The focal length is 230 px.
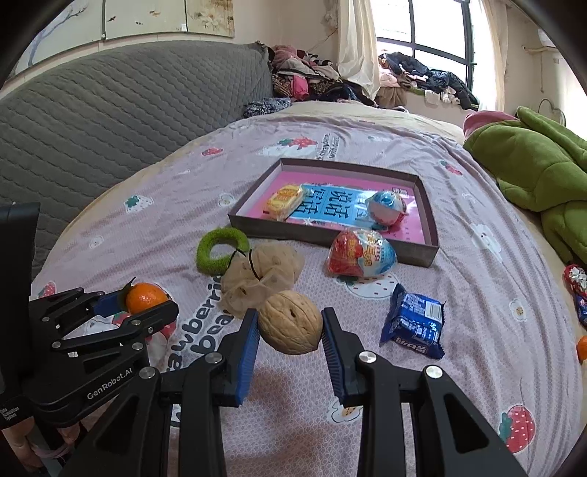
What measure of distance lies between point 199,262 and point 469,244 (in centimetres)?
40.4

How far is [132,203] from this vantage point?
0.425 m

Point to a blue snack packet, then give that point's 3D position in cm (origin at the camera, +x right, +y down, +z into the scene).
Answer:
(414,324), at (11.4, 6.3, 18.0)

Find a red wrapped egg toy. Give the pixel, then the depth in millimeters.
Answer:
(361, 253), 226 millimeters

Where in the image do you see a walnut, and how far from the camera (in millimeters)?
(290,326), 99 millimeters

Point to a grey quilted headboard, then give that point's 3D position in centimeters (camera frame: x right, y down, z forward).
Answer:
(128,106), at (-58.4, -54.0, 51.2)

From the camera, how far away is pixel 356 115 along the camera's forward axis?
3.274ft

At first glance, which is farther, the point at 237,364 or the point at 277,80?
the point at 277,80

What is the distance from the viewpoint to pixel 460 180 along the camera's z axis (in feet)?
1.395

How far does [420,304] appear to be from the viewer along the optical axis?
0.197 metres

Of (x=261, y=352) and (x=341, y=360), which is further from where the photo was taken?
(x=261, y=352)

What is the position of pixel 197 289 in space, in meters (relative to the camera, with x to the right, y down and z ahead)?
(-0.115, 0.040, 0.258)

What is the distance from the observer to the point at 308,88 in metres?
1.492

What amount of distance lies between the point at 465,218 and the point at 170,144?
1000 mm

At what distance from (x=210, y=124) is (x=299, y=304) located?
115.2 centimetres

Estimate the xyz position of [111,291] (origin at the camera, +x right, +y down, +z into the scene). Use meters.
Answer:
(-0.258, 0.050, 0.245)

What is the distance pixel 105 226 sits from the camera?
1.200ft

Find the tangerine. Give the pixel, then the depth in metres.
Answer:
(145, 297), 0.150 metres

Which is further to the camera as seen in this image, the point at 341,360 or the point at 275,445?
the point at 275,445

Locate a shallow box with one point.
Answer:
[429, 253]

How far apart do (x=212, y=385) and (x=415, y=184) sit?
46.9cm

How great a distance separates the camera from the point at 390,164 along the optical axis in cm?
48.5

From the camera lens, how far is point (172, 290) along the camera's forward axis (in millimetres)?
256
